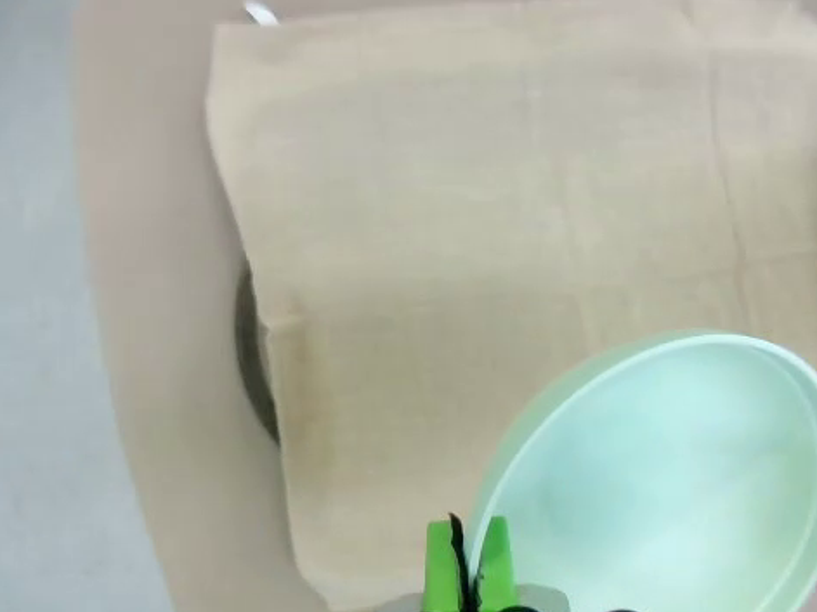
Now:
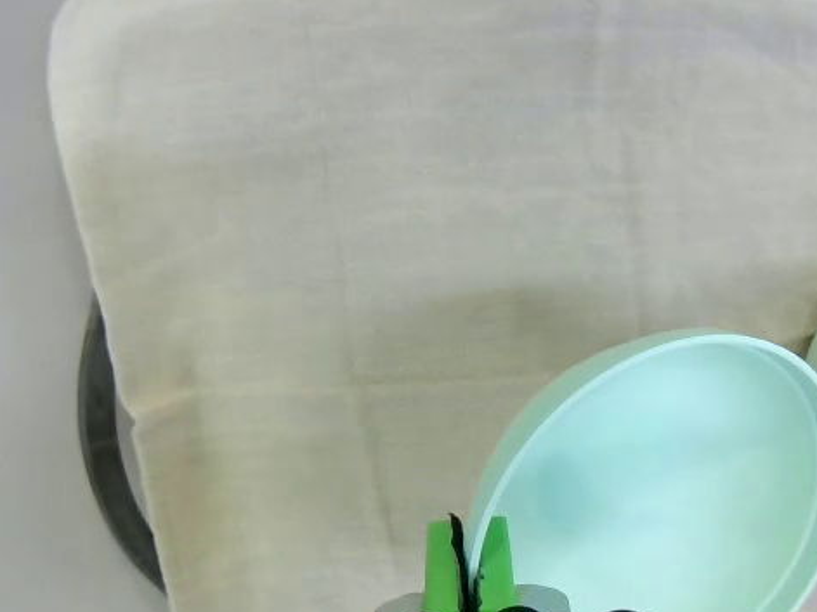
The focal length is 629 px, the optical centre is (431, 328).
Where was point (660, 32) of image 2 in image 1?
[569, 83]
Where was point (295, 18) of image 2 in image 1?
[350, 94]
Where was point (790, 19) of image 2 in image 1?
[669, 61]
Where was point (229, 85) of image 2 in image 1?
[315, 133]
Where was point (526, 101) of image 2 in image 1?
[484, 134]
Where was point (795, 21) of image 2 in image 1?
[673, 62]
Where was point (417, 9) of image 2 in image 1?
[418, 85]
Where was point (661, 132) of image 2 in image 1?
[571, 146]
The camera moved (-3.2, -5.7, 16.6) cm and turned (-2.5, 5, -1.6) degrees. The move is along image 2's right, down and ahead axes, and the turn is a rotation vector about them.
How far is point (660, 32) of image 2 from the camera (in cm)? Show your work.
In image 1: (569, 83)
Lens distortion: too large to triangulate
Estimated depth ≈ 23.1 cm
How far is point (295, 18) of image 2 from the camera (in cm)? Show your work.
In image 1: (350, 94)
Lens distortion: too large to triangulate
Estimated depth ≈ 20.3 cm
